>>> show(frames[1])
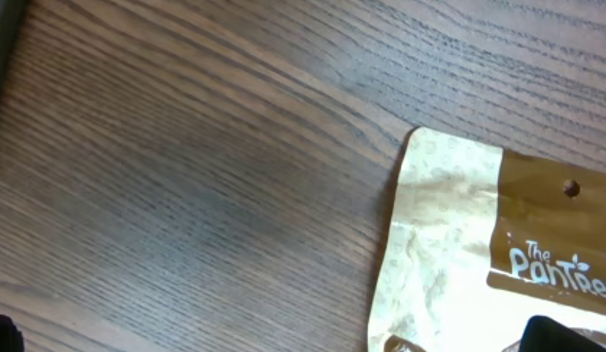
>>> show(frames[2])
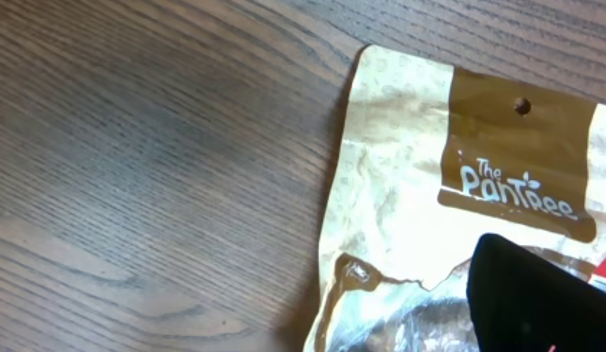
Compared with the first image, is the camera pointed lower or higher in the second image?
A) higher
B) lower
B
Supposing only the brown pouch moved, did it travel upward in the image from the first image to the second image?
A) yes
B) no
A
